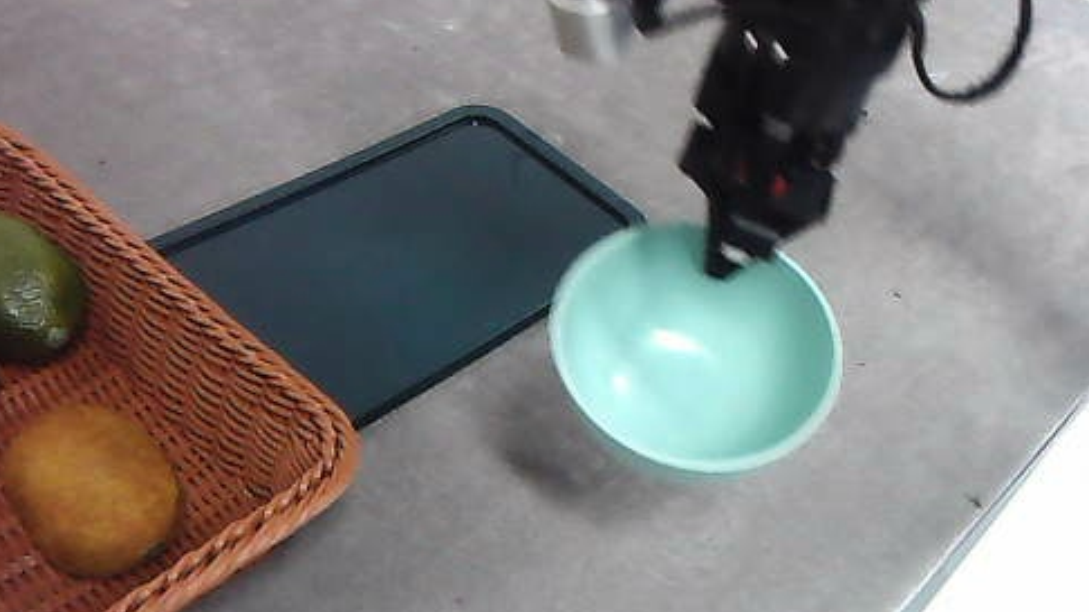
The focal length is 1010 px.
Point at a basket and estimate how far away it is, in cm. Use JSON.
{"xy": [245, 391], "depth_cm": 43.7}
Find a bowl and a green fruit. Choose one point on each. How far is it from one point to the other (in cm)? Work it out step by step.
Bowl: at (695, 348), depth: about 50.0 cm
Green fruit: at (7, 281), depth: about 43.9 cm
Difference in the image plane: about 29.7 cm
Depth difference = 50.0 - 43.9 = 6.1 cm
Total distance = sqrt(difference in the image plane^2 + depth difference^2) = sqrt(29.7^2 + 6.1^2) = 30.3 cm
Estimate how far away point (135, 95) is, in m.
0.618
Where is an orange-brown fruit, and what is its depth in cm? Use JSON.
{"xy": [92, 485], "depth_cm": 39.4}
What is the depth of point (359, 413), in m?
0.501
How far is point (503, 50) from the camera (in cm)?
72.6
